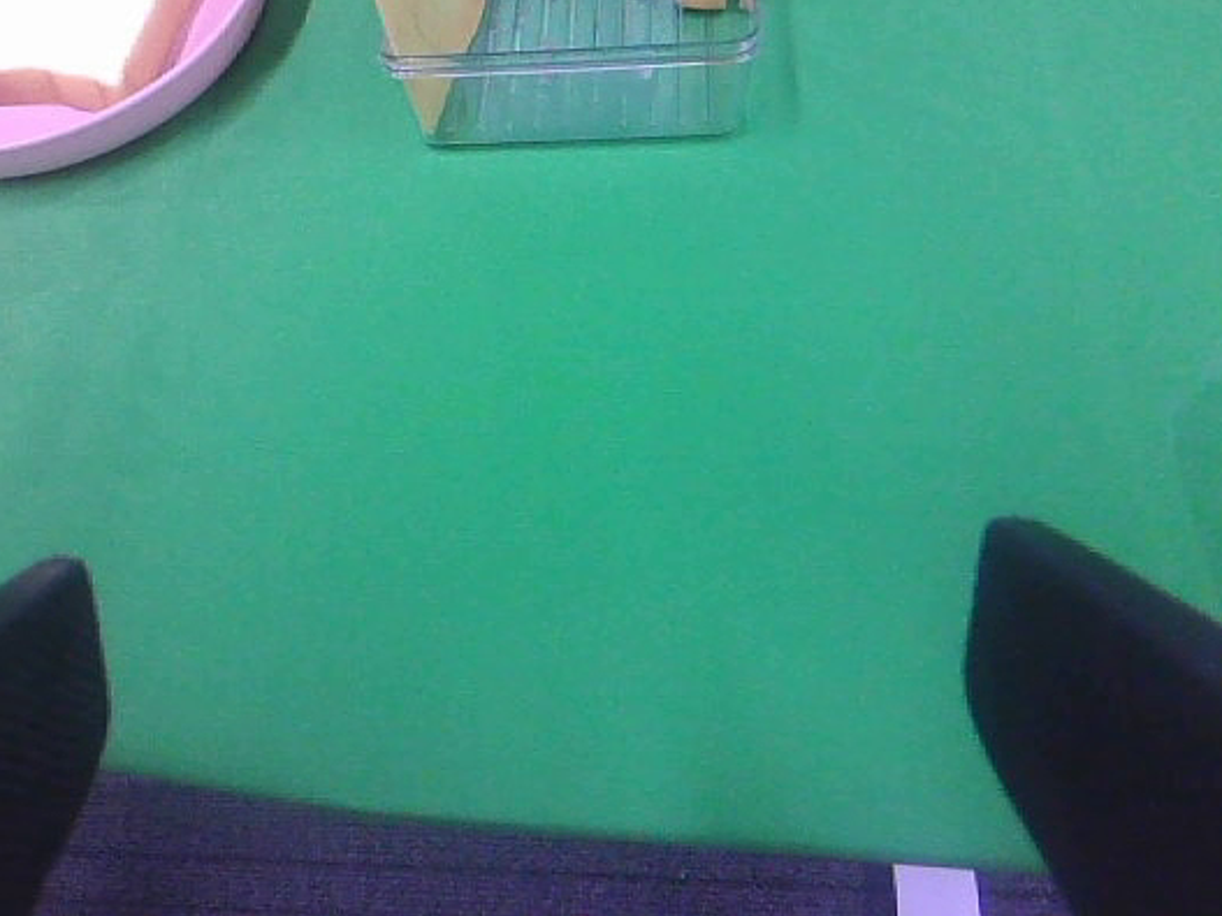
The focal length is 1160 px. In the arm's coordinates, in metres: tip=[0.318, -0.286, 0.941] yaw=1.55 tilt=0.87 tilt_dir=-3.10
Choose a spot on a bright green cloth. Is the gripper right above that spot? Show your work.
Bright green cloth: at (539, 453)
Going straight down, the gripper lands at: (561, 828)
Gap right in the picture ≈ -0.003 m
Gap up in the picture ≈ 0.110 m
Picture right, in the arm's axes = (cos(yaw), sin(yaw)) = (cos(1.55), sin(1.55)) = (0.021, 1.000)
Picture up, in the arm's axes = (-sin(yaw), cos(yaw)) = (-1.000, 0.021)
Move = gap right · picture right + gap up · picture up = -0.003 · (0.021, 1.000) + 0.110 · (-1.000, 0.021) = (-0.110, -0.001) m
New position = tip + move = (0.318, -0.286) + (-0.110, -0.001) = (0.208, -0.287) m
Distance to move = √((-0.110)² + (-0.001)²) = 0.110 m
Lined up (within 0.02 m)? 0.110 ≥ 0.02, so no
